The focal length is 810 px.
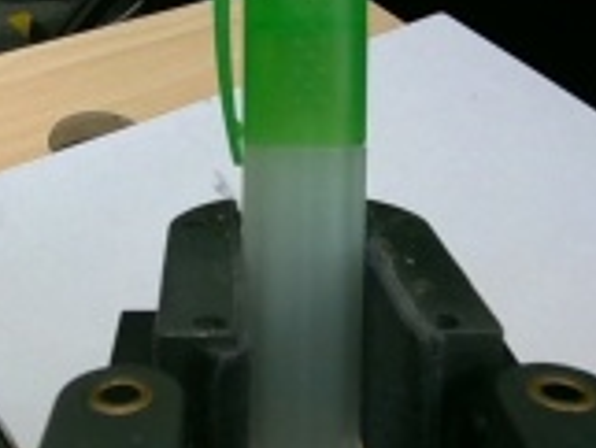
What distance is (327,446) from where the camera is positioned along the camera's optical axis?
0.09m

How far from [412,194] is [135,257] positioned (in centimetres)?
13.7

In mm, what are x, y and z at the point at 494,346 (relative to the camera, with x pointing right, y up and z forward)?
(18, -11, 77)

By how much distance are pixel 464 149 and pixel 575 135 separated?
76 mm

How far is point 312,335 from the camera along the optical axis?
8.9cm

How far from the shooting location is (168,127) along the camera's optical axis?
36.2 cm

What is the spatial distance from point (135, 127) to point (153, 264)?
8.1cm

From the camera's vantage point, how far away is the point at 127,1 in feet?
4.76

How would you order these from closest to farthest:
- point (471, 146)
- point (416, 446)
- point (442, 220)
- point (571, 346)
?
1. point (416, 446)
2. point (571, 346)
3. point (442, 220)
4. point (471, 146)

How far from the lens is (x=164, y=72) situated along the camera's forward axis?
1.407ft

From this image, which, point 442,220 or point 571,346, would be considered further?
point 442,220

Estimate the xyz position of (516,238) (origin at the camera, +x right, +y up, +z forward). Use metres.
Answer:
(0.097, -0.006, 0.370)

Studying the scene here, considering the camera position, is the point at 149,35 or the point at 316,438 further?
the point at 149,35

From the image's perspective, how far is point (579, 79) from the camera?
107.8cm

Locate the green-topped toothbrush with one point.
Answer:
[301, 227]

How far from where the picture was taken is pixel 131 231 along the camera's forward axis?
312mm

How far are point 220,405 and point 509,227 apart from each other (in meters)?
0.32

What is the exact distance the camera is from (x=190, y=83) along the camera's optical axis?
0.43 meters
